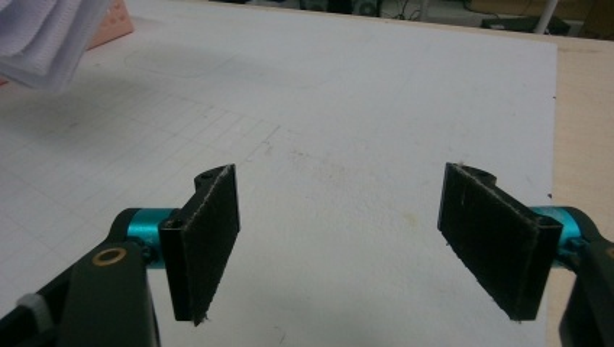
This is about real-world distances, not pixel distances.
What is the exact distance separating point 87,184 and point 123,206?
4.5 cm

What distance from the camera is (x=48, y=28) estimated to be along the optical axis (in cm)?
21.5

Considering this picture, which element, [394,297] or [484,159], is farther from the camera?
[484,159]

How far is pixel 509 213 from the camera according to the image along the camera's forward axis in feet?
0.236

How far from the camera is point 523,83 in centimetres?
28.9

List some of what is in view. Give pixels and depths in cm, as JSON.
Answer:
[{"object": "towel", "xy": [51, 38], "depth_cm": 21.7}]

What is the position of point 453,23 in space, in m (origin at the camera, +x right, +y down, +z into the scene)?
(0.967, -0.984, 2.036)

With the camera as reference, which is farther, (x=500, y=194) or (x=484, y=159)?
(x=484, y=159)

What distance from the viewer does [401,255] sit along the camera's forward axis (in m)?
0.172

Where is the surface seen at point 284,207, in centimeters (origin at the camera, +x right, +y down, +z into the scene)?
(-1.4, 2.1, 20.2)

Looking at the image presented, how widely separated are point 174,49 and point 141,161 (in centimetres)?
23.3

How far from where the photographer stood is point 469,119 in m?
0.255

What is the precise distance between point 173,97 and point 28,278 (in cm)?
19.8

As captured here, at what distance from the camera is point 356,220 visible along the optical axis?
0.190 m

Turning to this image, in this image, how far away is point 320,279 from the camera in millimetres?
165

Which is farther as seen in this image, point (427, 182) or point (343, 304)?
point (427, 182)

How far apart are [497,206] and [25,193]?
299 mm

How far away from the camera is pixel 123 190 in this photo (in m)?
0.225
